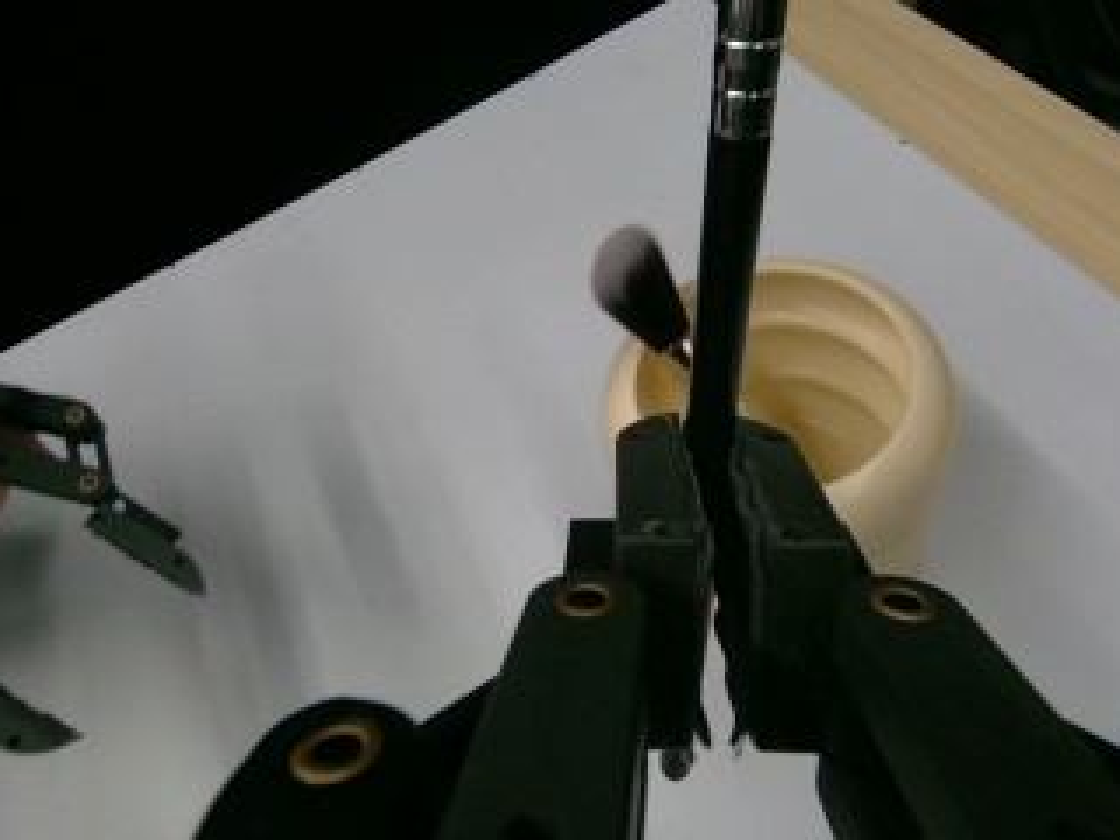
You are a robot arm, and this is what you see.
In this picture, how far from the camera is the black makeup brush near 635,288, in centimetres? About 21.4 cm from the camera.
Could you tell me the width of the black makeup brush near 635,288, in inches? Close to 0.7 in.
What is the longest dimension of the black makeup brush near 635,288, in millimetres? 37 mm, roughly.
